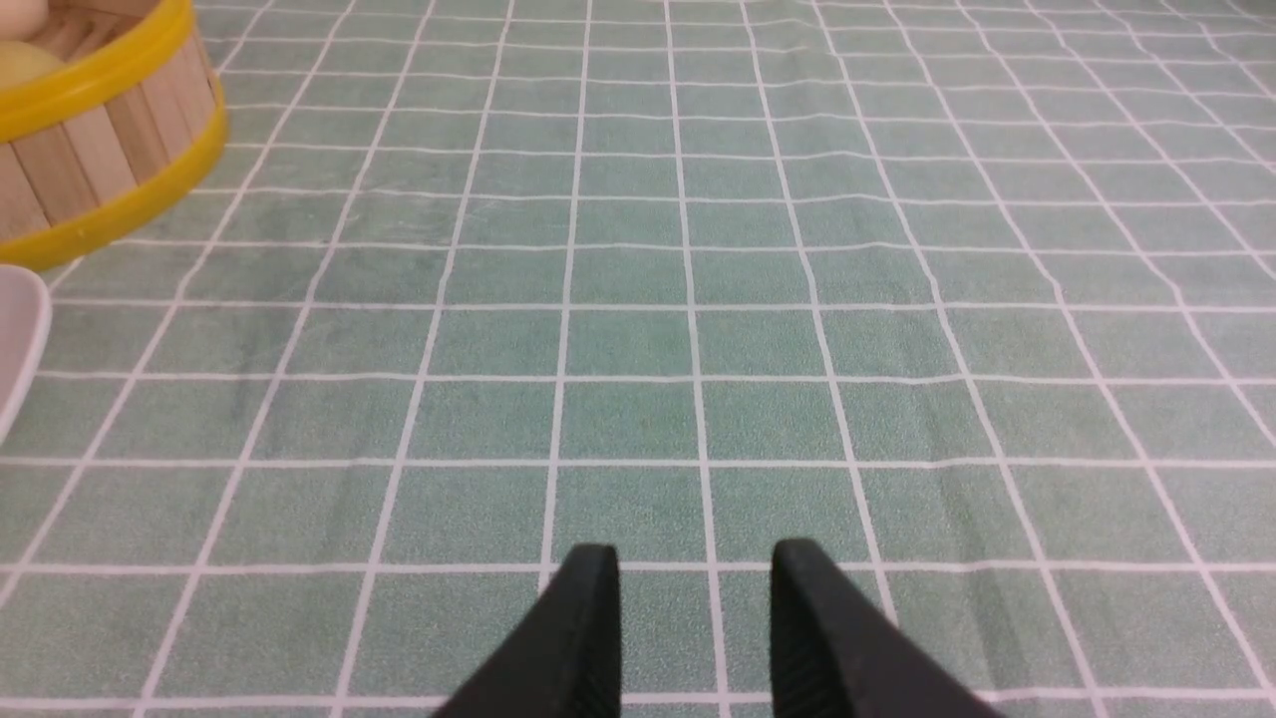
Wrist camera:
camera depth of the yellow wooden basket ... 35.0 cm
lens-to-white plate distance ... 29.9 cm
